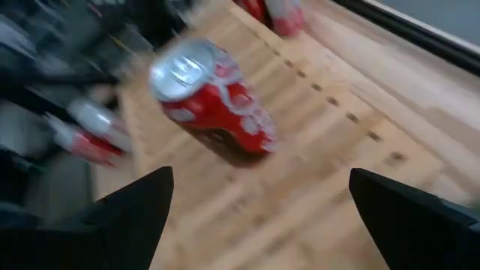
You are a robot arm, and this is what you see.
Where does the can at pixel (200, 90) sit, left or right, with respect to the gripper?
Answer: left
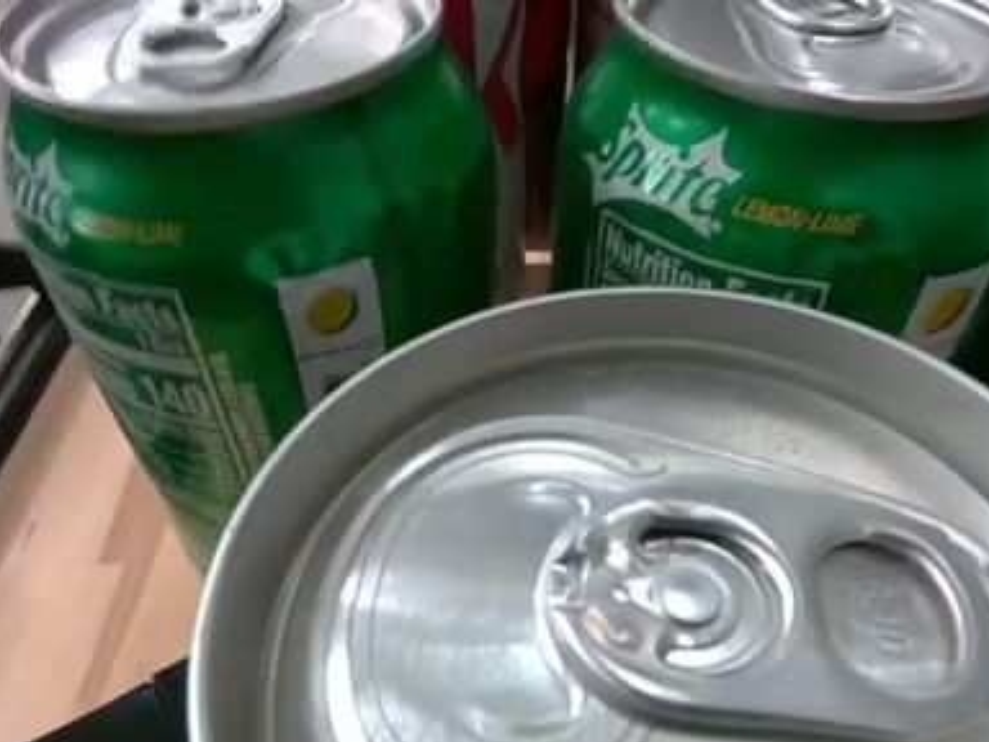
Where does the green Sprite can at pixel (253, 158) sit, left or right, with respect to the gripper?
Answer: left
